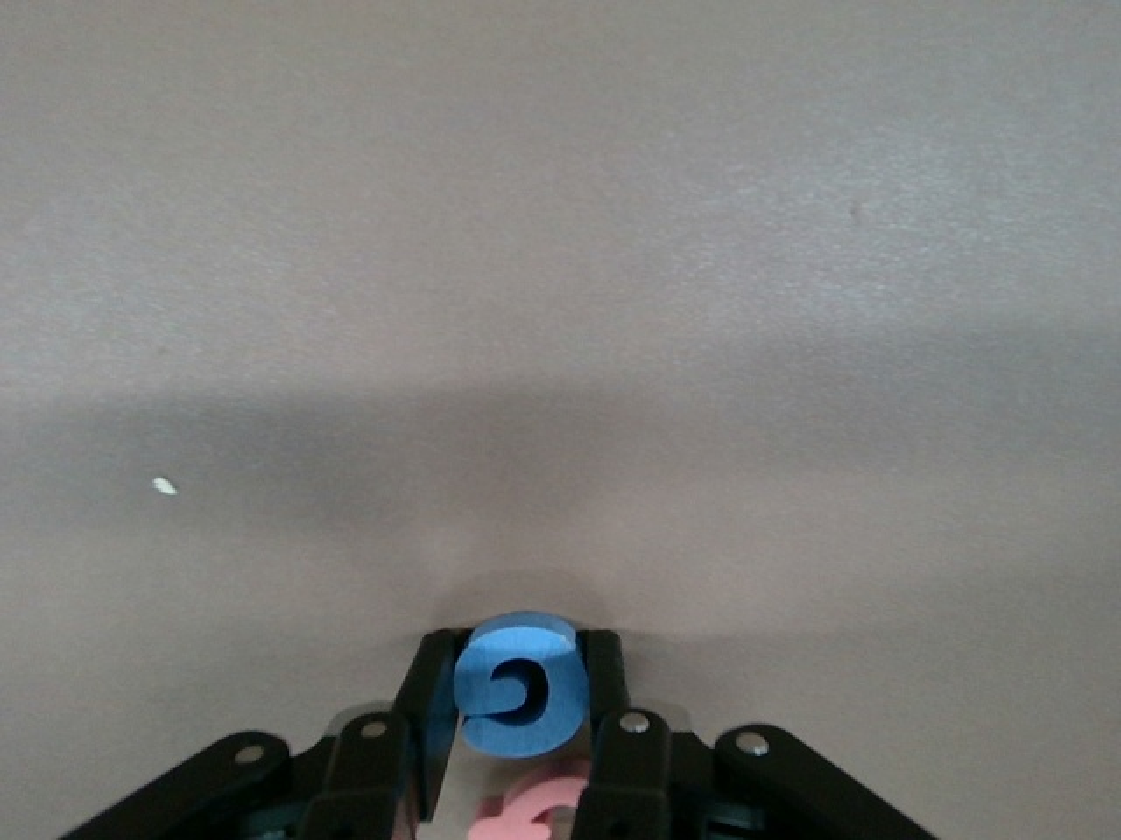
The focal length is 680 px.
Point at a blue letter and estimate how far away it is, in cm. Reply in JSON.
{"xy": [514, 688], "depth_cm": 14.7}
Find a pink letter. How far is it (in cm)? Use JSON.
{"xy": [528, 814], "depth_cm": 15.4}
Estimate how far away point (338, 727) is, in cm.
16.0
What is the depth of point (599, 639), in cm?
15.1
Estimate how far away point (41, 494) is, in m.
0.155
